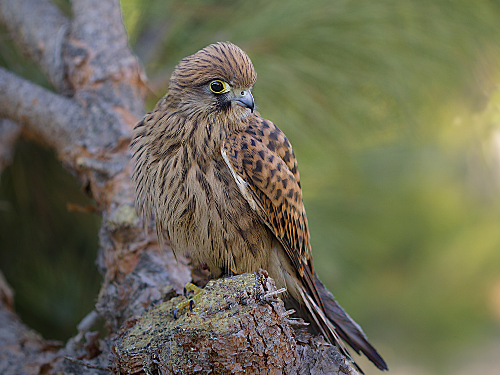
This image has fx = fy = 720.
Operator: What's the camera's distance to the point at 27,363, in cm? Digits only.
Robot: 55.5
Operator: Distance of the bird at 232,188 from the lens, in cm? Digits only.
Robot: 50.8
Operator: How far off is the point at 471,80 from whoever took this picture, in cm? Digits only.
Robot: 71.1
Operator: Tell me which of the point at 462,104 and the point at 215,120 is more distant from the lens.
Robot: point at 462,104
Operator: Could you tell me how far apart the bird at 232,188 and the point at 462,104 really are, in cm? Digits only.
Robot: 34.4
